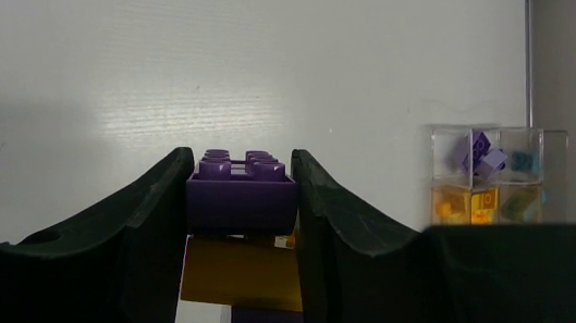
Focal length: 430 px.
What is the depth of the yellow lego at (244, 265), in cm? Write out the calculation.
True size ≈ 1.7 cm
Opposite edges: (241, 306), (247, 242)
Size in pixels = √((247 - 241)² + (306 - 242)²) = 64 px
Distance from the camera = focal length · true size / size in pixels = 430 · 1.7 / 64 = 11.4 cm
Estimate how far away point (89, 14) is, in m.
0.38
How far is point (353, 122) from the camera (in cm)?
52.0
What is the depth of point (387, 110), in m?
0.55
